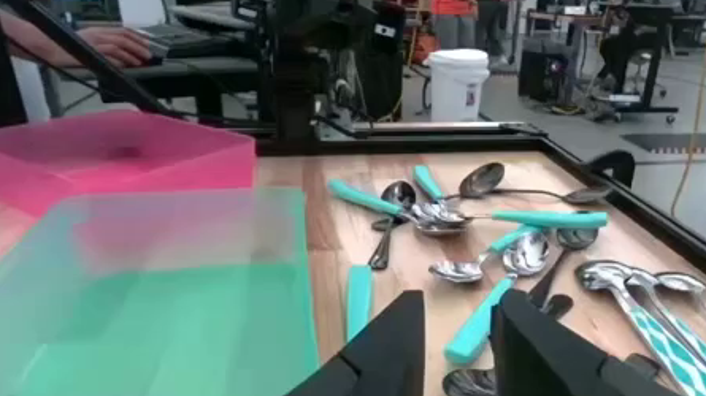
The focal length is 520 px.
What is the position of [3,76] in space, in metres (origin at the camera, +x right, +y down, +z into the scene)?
(-0.425, -0.147, 0.687)

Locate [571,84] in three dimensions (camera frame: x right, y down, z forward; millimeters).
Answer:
(1692, -877, 3852)

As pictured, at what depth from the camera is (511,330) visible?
86 mm

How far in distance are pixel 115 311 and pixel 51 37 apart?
1.451 feet

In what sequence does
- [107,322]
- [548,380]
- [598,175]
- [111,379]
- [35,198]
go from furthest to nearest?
[598,175], [35,198], [107,322], [111,379], [548,380]

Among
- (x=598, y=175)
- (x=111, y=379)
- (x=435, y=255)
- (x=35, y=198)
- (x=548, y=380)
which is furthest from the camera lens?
(x=598, y=175)

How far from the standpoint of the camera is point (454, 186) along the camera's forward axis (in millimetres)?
647

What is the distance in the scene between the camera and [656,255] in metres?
0.437

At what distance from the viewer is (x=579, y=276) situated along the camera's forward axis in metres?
0.399

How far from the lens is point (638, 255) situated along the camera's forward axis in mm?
437

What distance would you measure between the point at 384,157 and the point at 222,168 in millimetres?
251

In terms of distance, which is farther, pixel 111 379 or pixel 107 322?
pixel 107 322

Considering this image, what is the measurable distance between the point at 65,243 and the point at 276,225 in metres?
0.169

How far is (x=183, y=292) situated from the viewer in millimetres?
413

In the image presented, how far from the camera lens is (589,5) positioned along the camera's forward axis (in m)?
3.853

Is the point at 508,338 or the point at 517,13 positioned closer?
the point at 508,338

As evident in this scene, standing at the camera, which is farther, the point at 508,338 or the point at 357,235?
the point at 357,235

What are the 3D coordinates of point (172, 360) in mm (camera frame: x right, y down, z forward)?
(-114, 104, 335)

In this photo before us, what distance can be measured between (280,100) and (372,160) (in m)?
0.146

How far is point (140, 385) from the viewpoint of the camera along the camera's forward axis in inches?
12.68

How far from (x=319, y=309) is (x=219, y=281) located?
102 mm

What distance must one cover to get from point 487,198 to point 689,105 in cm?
409.9

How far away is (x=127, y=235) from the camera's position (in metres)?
0.462
